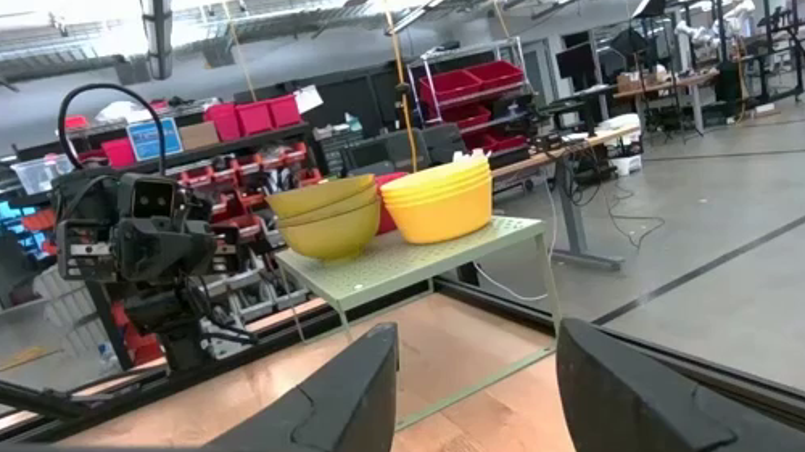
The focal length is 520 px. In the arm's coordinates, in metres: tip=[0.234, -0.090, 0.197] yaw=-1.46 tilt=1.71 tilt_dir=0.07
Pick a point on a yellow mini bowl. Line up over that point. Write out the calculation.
Yellow mini bowl: at (440, 219)
Where the gripper would land: below the image
Error right in the image: about -0.004 m
Error up in the image: about 0.372 m
Image right, in the arm's axes = (cos(yaw), sin(yaw)) = (cos(-1.46), sin(-1.46)) = (0.111, -0.994)
Image up, in the arm's axes = (-sin(yaw), cos(yaw)) = (0.994, 0.111)
Move = error right * image right + error up * image up = -0.004 * (0.111, -0.994) + 0.372 * (0.994, 0.111) = (0.369, 0.045) m
Target = tip + move = (0.234, -0.090) + (0.369, 0.045) = (0.603, -0.045) m
Distance to move = sqrt(0.369^2 + 0.045^2) = 0.372 m
Lined up before moving (within 0.02 m)? 0.372 >= 0.02, so no
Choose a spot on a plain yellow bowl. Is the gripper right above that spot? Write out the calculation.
Plain yellow bowl: at (332, 238)
Where the gripper would land: below the image
Error right in the image: about -0.114 m
Error up in the image: about 0.414 m
Image right, in the arm's axes = (cos(yaw), sin(yaw)) = (cos(-1.46), sin(-1.46)) = (0.111, -0.994)
Image up, in the arm's axes = (-sin(yaw), cos(yaw)) = (0.994, 0.111)
Move = error right * image right + error up * image up = -0.114 * (0.111, -0.994) + 0.414 * (0.994, 0.111) = (0.399, 0.159) m
Target = tip + move = (0.234, -0.090) + (0.399, 0.159) = (0.633, 0.069) m
Distance to move = sqrt(0.399^2 + 0.159^2) = 0.430 m
Lined up (within 0.02 m)? 0.430 >= 0.02, so no
